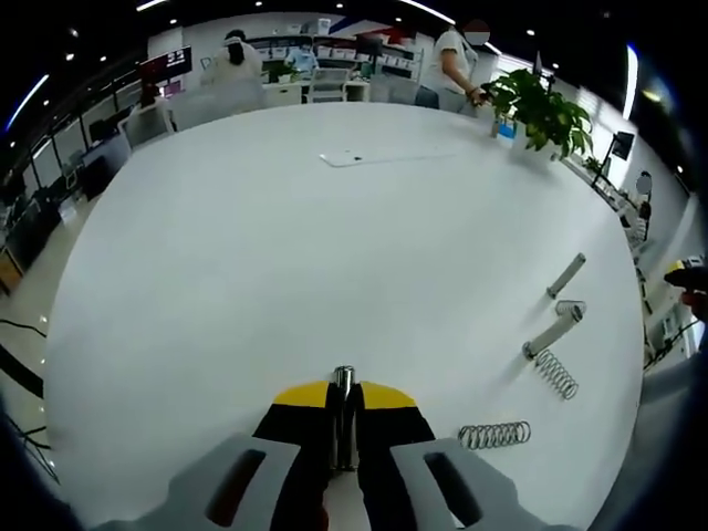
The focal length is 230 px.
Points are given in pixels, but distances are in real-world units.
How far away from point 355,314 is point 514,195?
0.38 m

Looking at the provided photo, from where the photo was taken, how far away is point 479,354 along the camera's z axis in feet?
0.46

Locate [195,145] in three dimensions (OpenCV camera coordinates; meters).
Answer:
(-0.356, -0.304, 0.396)

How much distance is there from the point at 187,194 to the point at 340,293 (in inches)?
10.25

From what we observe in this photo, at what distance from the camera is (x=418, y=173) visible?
1.029ft

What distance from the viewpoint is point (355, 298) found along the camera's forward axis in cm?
16.6

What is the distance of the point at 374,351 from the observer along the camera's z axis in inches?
5.55

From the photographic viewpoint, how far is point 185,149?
1.259ft

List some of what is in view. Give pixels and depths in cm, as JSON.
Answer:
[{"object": "metal pin", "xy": [344, 425], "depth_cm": 10.4}]

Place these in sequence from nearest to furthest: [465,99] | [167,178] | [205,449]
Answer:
[205,449] → [167,178] → [465,99]

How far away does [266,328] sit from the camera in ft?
0.47

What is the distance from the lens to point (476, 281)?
0.18 m

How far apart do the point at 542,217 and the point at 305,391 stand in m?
0.44

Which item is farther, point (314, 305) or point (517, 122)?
point (517, 122)

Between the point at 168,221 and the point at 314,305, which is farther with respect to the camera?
the point at 168,221

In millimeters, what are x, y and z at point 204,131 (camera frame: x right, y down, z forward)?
(-418, -422, 487)

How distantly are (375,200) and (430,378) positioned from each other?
0.19 meters

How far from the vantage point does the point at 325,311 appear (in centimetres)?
15.7
